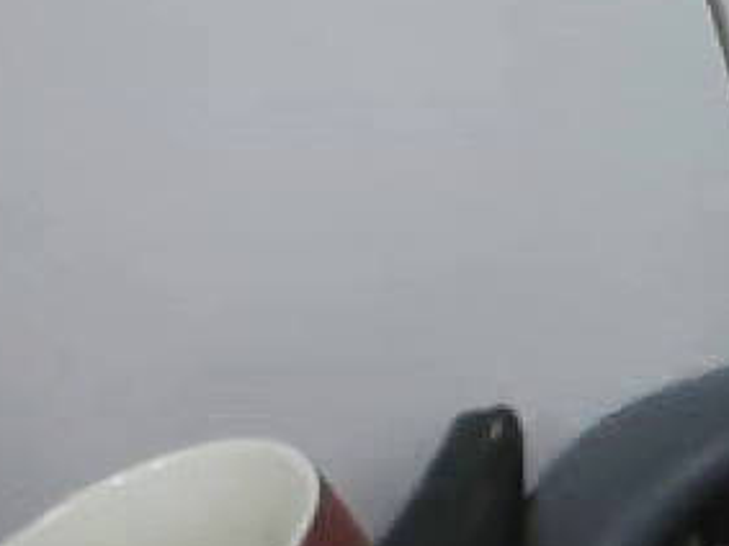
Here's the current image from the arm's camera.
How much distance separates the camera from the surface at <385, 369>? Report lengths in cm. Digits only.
38.4
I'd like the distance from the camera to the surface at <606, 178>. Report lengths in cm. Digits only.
36.3
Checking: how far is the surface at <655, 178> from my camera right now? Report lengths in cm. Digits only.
36.2
